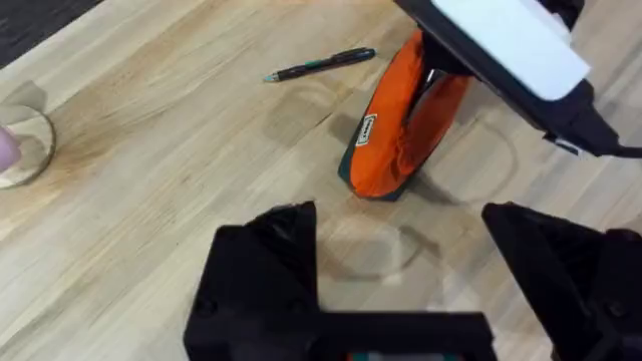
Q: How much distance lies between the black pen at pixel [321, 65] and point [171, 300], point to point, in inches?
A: 12.7 inches
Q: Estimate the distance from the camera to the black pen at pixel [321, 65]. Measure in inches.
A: 18.1 inches
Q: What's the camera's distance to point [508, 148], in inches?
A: 17.6 inches
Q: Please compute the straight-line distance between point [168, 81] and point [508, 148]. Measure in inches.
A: 16.7 inches
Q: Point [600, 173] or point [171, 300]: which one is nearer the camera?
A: point [171, 300]
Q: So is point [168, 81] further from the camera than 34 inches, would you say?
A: no
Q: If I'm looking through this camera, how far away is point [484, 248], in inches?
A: 16.3 inches
